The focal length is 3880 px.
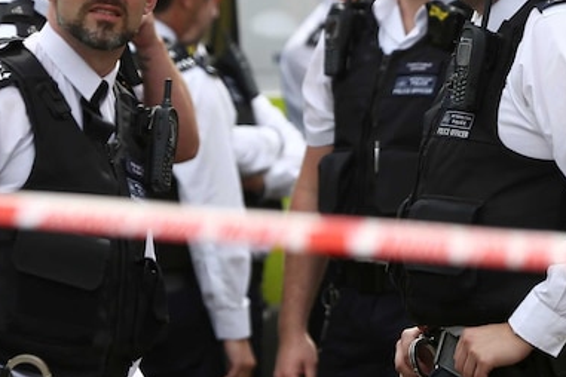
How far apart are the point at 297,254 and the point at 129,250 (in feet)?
8.18

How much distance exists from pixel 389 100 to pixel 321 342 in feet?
2.73

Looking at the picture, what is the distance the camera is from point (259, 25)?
1320 centimetres

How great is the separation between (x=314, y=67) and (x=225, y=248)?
0.57 meters

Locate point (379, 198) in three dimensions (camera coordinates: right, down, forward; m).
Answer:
(0.24, 0.02, 9.68)

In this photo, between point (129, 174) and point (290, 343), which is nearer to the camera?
point (129, 174)

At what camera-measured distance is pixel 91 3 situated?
777 centimetres

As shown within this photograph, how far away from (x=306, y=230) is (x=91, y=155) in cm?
125

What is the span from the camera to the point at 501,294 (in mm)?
7430

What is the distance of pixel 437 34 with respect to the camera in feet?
30.8

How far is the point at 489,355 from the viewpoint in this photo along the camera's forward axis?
7.29 m

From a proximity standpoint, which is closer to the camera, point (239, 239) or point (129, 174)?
point (239, 239)

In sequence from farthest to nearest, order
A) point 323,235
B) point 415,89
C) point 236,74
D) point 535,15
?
point 236,74
point 415,89
point 535,15
point 323,235

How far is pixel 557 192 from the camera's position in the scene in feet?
24.3

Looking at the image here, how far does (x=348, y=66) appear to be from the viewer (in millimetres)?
10097

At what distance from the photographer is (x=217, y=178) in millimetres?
10314

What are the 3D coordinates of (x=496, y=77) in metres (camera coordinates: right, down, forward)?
(0.41, -0.21, 7.50)

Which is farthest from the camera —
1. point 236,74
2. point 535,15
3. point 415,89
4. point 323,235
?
point 236,74

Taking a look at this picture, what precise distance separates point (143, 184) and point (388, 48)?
1962 mm

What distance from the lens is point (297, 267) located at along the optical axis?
400 inches

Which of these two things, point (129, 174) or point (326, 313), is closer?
point (129, 174)

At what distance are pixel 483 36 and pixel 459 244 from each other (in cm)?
139

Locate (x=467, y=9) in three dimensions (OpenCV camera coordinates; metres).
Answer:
(0.46, -0.44, 9.59)
